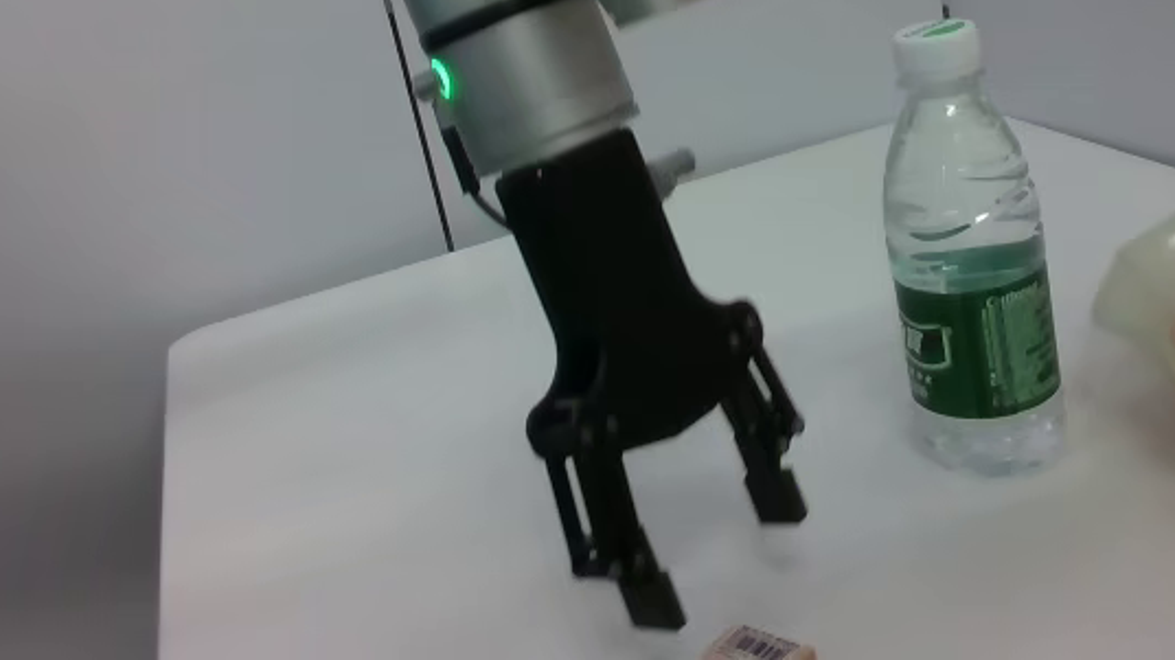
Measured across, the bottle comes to 2 inches.
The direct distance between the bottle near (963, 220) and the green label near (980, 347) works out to 2 inches.
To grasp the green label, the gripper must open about 2 inches.
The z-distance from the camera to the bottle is 20 inches.
